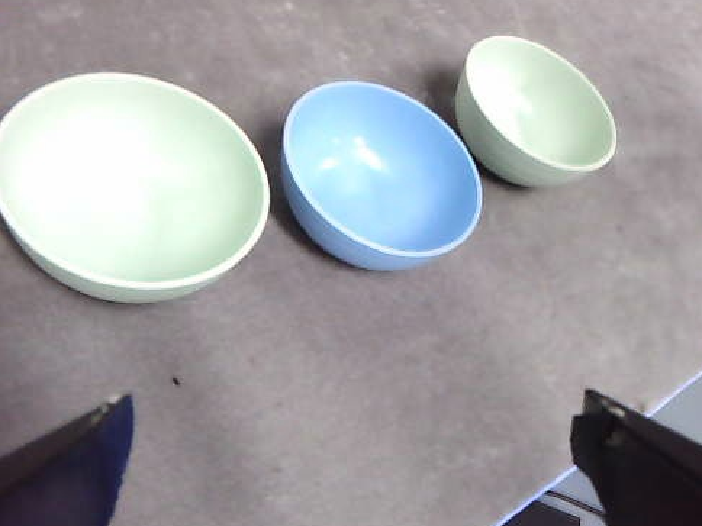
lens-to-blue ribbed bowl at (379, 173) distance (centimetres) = 47.6
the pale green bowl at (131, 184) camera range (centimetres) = 39.4
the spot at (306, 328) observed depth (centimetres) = 39.7
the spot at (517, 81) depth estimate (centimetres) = 57.6
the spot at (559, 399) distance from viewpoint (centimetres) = 44.1
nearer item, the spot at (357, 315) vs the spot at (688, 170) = spot at (357, 315)
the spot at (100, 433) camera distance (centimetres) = 11.4
